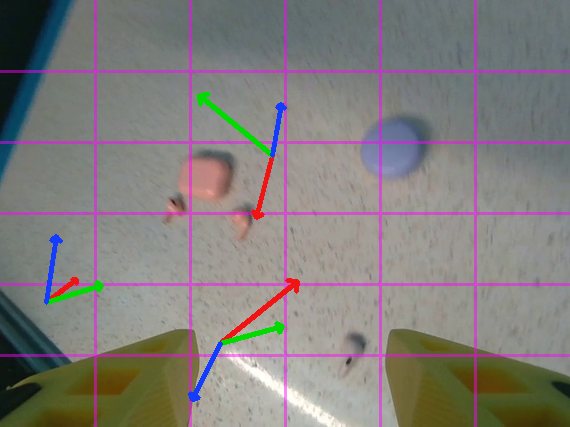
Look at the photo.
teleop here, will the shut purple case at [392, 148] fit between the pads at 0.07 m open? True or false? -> true
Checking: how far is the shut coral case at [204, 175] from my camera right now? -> 0.353 m
